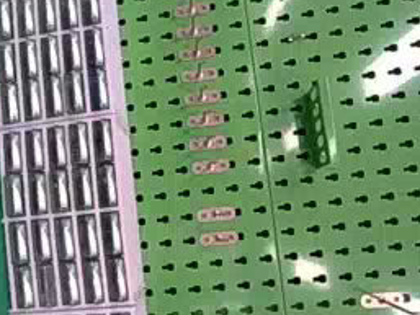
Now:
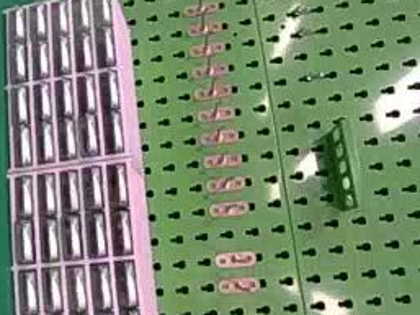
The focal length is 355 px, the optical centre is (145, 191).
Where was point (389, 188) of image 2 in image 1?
[361, 146]
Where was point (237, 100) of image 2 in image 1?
[220, 60]
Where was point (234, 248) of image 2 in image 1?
[215, 204]
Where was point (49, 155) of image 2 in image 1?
[36, 112]
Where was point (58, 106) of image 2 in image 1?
[43, 64]
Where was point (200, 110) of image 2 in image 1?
[184, 70]
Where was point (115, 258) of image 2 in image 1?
[100, 210]
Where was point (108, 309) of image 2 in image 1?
[95, 257]
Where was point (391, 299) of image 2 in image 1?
[357, 249]
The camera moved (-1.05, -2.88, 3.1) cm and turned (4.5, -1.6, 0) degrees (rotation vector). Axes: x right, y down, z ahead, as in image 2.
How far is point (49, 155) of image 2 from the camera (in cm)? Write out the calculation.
Same point in image 1: (36, 112)
Lens distortion: small
With the camera's turn undone = (36, 112) rotated by (-4.5, 1.6, 0) degrees = (48, 141)
Parallax in y = 141 - 155 = -14 px
Pixels from centre = 141 - 191 = -50 px
Depth = (focal length · move down - pixels from centre · move ahead) / parallax = (355 · (-2.88) - (-50) · 3.1) / (-14) = (-1022.4 - (-155)) / (-14) = -867.4 / (-14) = 62.0 cm
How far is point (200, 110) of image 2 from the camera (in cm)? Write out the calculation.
Same point in image 1: (184, 70)
Lens distortion: small
With the camera's turn undone = (184, 70) rotated by (-4.5, 1.6, 0) degrees = (193, 100)
Parallax in y = 100 - 110 = -10 px
Pixels from centre = 100 - 191 = -91 px
Depth = (focal length · move down - pixels from centre · move ahead) / parallax = (355 · (-2.88) - (-91) · 3.1) / (-10) = (-1022.4 - (-282.1)) / (-10) = -740.3 / (-10) = 74.0 cm
